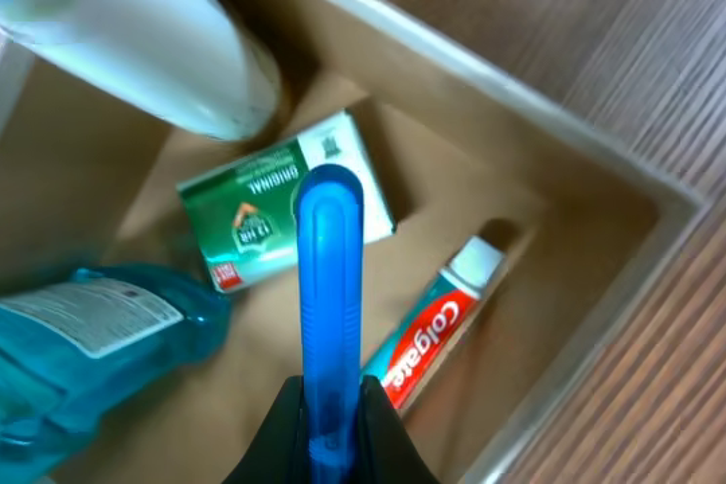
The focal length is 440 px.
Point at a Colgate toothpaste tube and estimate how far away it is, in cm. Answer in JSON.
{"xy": [399, 363], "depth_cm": 20.6}
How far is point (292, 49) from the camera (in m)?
0.21
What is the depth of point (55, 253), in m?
0.20
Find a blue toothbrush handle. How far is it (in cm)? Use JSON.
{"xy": [328, 209], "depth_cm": 6.3}
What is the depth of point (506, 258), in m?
0.20
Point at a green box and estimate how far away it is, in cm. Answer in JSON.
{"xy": [238, 199], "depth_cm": 19.3}
